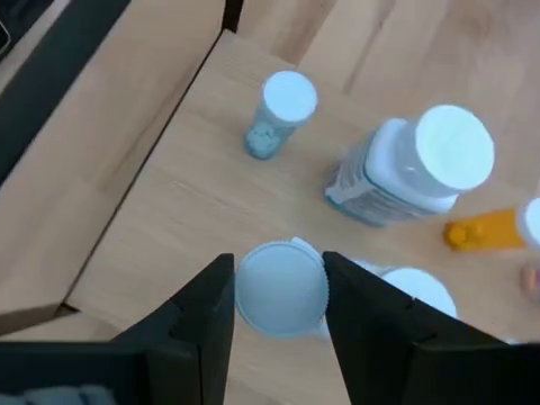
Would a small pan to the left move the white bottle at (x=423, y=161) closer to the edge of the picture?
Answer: Yes.
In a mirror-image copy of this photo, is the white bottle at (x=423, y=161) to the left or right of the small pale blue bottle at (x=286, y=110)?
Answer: Left.
